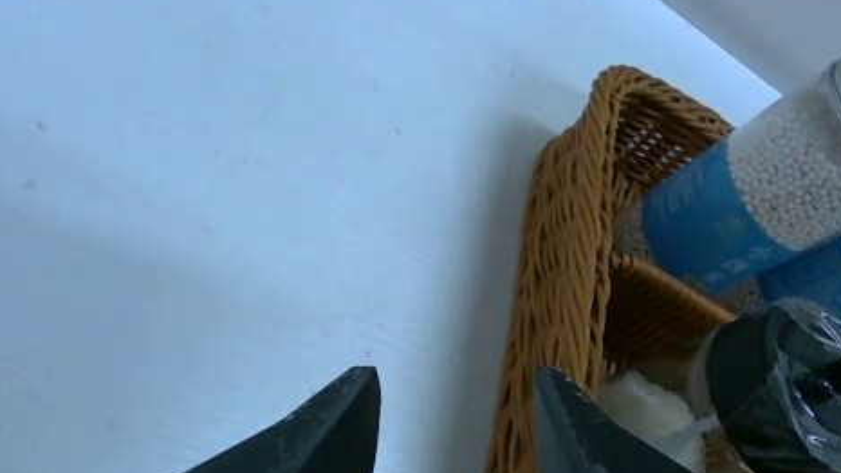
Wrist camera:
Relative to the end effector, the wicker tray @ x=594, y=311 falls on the right.
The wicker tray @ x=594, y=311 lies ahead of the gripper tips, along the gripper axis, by 8.8 cm.
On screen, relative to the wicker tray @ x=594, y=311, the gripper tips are lower.
